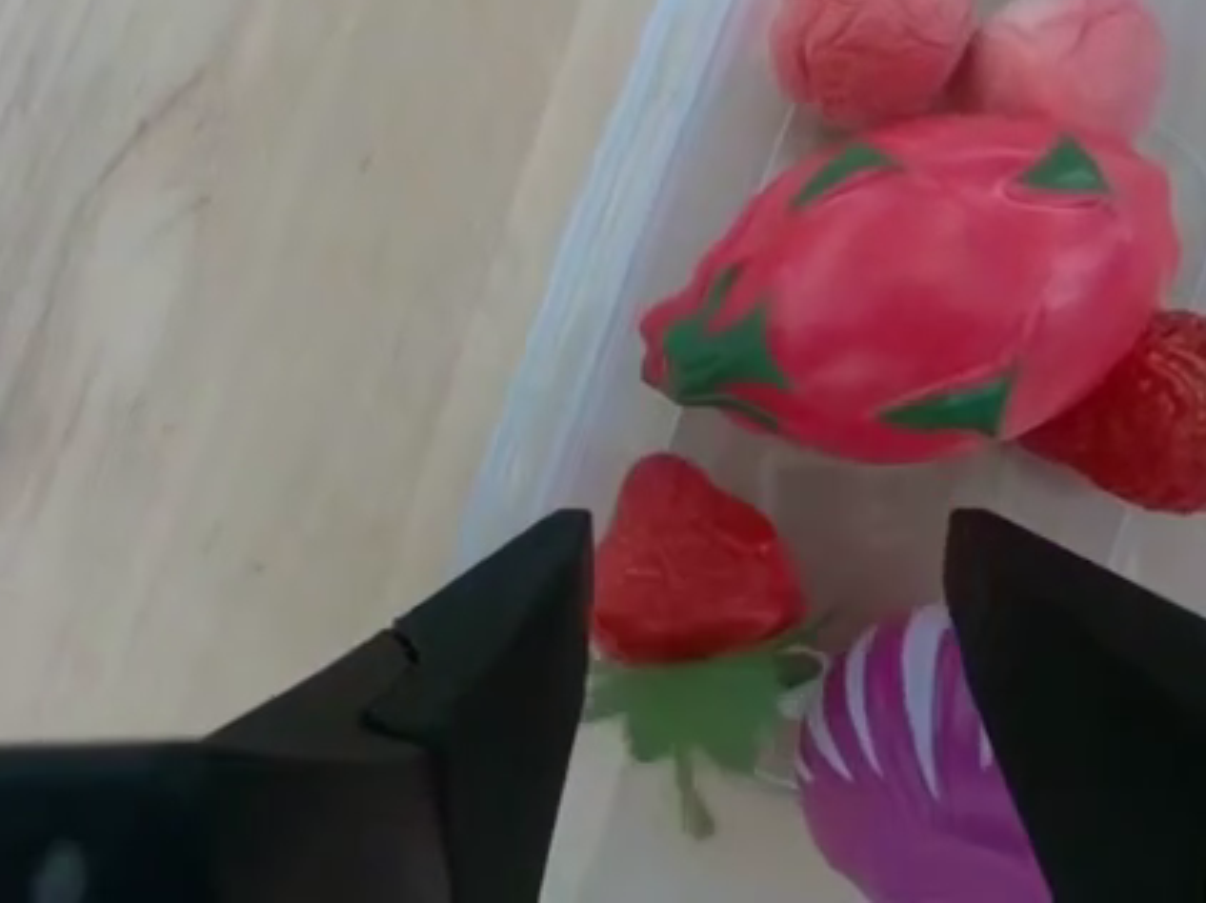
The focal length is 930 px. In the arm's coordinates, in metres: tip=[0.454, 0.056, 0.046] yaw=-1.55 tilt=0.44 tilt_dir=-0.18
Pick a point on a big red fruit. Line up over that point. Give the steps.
Big red fruit: pixel (930, 278)
Spot straight below the gripper: (748, 543)
Gap right in the image ≈ 0.019 m
Gap up in the image ≈ 0.034 m
Image right, in the arm's axes = (cos(yaw), sin(yaw)) = (cos(-1.55), sin(-1.55)) = (0.021, -1.000)
Image up, in the arm's axes = (-sin(yaw), cos(yaw)) = (1.000, 0.021)
Move = gap right × image right + gap up × image up = 0.019 × (0.021, -1.000) + 0.034 × (1.000, 0.021) = (0.034, -0.018) m
Goal = tip + move = (0.454, 0.056) + (0.034, -0.018) = (0.488, 0.038) m
Distance to move = √(0.034² + (-0.018)²) = 0.038 m
Lined up before the move (within 0.02 m)? 0.038 ≥ 0.02, so no
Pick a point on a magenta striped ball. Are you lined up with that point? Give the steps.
Magenta striped ball: pixel (915, 761)
Spot straight below the gripper: (748, 543)
Gap right in the image ≈ 0.019 m
Gap up in the image ≈ -0.027 m
Image right, in the arm's axes = (cos(yaw), sin(yaw)) = (cos(-1.55), sin(-1.55)) = (0.021, -1.000)
Image up, in the arm's axes = (-sin(yaw), cos(yaw)) = (1.000, 0.021)
Move = gap right × image right + gap up × image up = 0.019 × (0.021, -1.000) + (-0.027) × (1.000, 0.021) = (-0.027, -0.020) m
Goal = tip + move = (0.454, 0.056) + (-0.027, -0.020) = (0.427, 0.036) m
Distance to move = √((-0.027)² + (-0.020)²) = 0.034 m
Lined up (within 0.02 m)? 0.034 ≥ 0.02, so no
